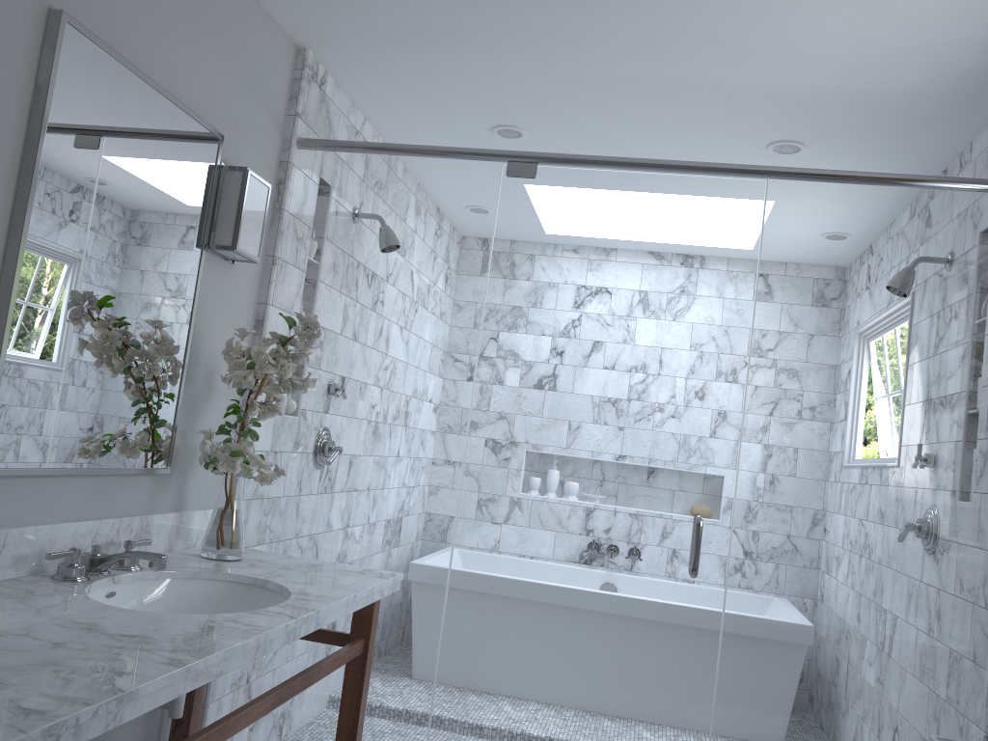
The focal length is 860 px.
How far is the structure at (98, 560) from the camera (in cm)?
201.0
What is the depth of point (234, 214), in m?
2.524
